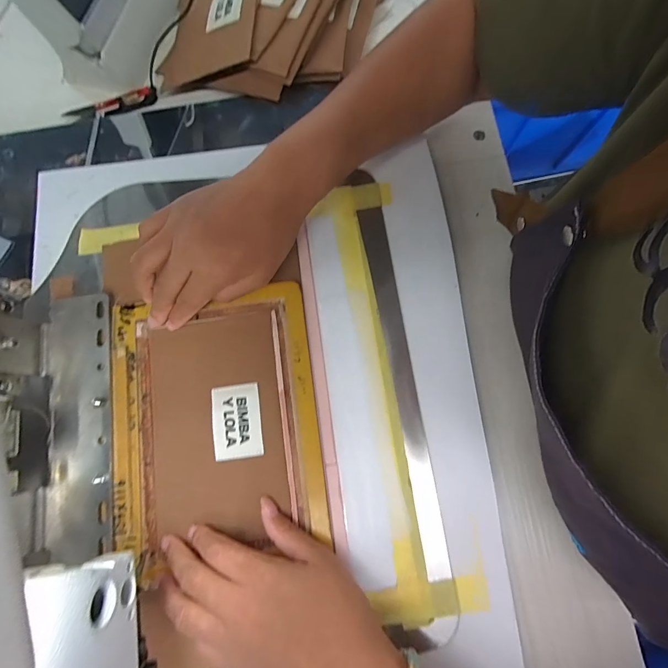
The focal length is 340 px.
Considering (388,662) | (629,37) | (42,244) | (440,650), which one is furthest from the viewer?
(42,244)

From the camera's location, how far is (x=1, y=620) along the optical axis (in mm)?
96

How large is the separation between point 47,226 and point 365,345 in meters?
0.329

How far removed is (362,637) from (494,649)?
11.7cm

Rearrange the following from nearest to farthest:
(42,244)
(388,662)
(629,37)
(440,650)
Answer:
(629,37), (388,662), (440,650), (42,244)

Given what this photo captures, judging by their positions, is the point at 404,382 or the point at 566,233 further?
the point at 404,382

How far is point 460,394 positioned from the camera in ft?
0.978

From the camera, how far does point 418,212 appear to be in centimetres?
32.4

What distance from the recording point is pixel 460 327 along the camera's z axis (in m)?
0.304

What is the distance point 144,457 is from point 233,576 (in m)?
0.123

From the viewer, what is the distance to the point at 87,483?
27.2 cm

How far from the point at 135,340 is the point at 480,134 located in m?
0.392

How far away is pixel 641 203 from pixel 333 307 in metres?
0.208

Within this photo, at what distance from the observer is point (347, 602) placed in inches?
9.01

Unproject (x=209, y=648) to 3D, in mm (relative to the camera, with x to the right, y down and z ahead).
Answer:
(-80, 201, 220)

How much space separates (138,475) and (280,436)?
12.0 centimetres

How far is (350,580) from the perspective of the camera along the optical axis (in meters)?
0.244

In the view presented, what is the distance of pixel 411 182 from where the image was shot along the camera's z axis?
329 millimetres

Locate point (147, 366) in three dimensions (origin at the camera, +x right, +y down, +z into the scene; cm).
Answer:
(-16.4, 2.8, 30.2)

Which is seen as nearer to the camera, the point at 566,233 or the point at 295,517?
the point at 566,233

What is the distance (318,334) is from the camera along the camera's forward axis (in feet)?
0.988

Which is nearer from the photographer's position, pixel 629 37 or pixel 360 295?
pixel 629 37

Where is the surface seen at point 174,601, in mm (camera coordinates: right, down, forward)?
(-108, 181, 234)
